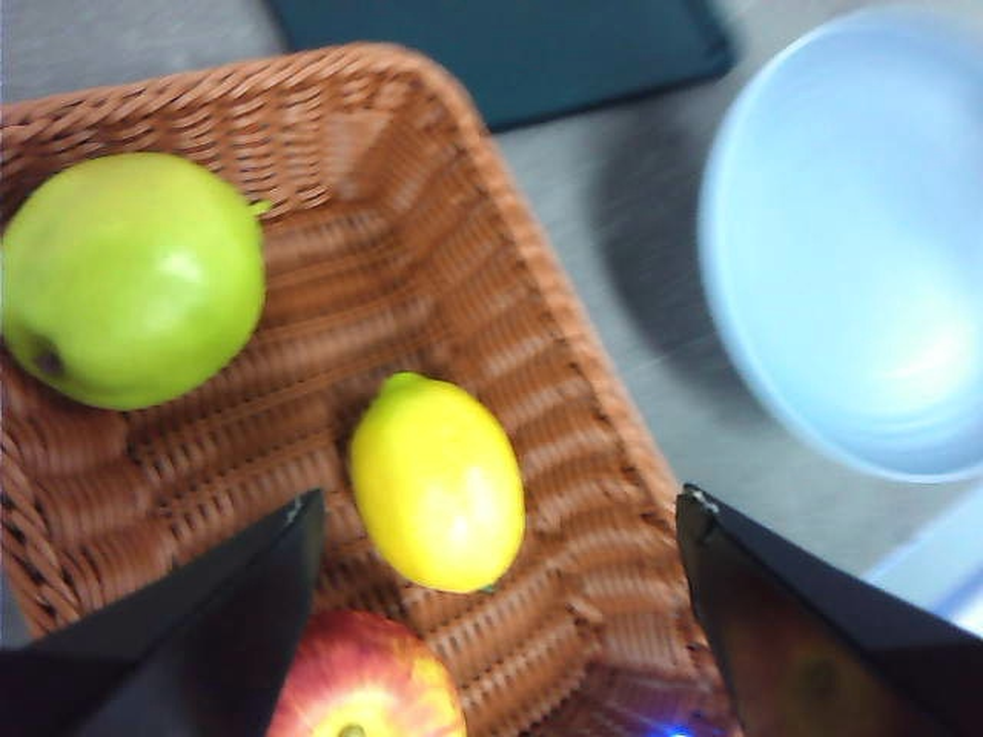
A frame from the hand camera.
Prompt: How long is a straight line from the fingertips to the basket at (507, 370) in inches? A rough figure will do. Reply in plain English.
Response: Close to 6 inches.

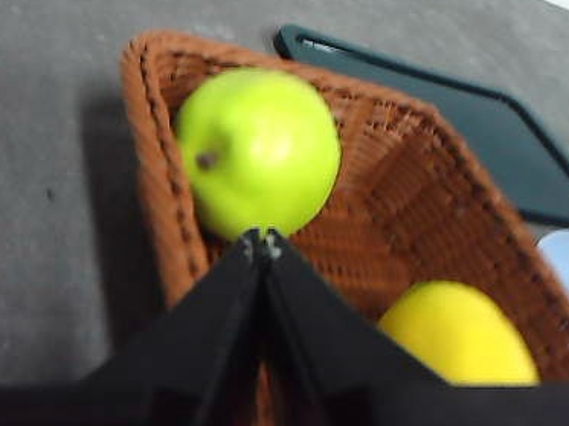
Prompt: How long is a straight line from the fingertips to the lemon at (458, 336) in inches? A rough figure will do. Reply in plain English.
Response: Close to 6 inches.

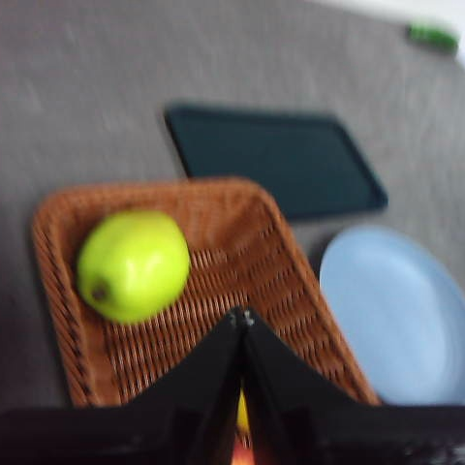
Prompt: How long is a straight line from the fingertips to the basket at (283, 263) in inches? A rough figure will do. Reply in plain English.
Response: Close to 9 inches.

